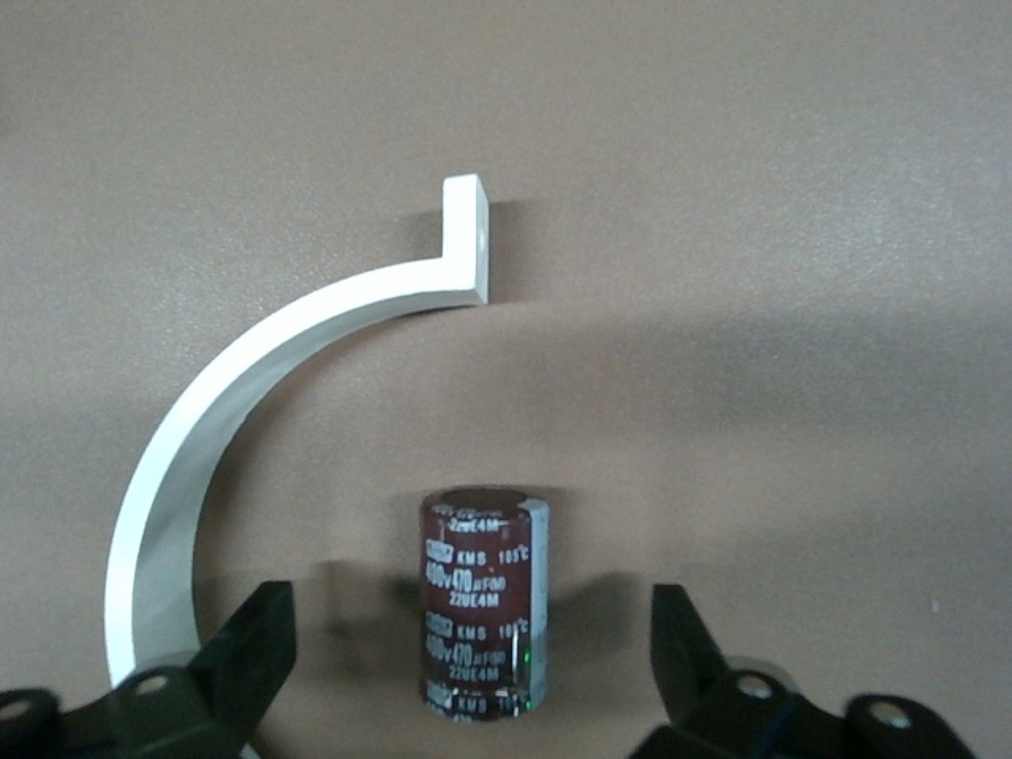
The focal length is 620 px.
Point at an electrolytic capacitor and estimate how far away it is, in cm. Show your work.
Position in the image: (483, 601)
Edges: (483, 494), (483, 720)
Size in the image = 720 − 494 = 226 px
Actual size ≈ 4.9 cm
Depth = focal length × actual size ÷ size in the image = 620 × 4.9 ÷ 226 = 13.4 cm
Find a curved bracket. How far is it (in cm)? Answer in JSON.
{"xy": [200, 437], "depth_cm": 14.0}
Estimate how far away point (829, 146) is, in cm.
14.9
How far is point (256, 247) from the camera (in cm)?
15.6
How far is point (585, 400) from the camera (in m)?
0.15
